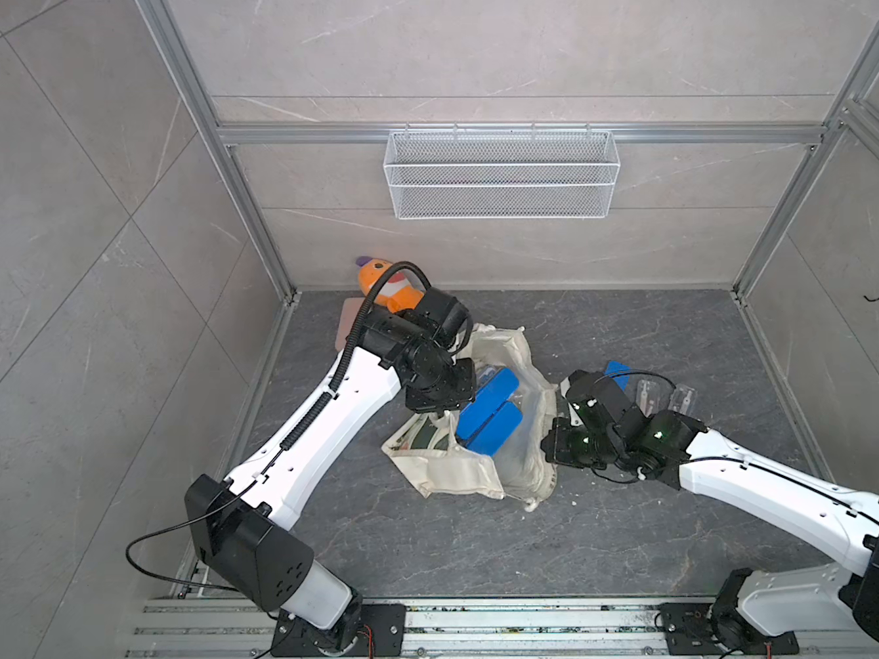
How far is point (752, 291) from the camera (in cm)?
125.1
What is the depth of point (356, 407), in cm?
48.1
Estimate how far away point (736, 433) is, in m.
0.98
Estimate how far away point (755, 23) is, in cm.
80.6
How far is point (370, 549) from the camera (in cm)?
83.5
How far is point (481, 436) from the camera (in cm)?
90.1
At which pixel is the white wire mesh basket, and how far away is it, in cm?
(427, 183), 95.4 cm
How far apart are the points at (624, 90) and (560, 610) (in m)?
0.92
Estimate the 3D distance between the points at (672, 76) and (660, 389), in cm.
61.4
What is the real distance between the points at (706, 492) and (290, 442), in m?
0.45
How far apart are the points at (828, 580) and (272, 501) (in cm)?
58.0
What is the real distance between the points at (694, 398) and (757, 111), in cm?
58.0
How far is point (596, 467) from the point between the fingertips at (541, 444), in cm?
10.7
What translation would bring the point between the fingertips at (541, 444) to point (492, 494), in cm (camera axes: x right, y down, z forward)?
-8.3, 5.8, -7.5
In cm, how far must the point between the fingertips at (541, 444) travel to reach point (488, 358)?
24.5
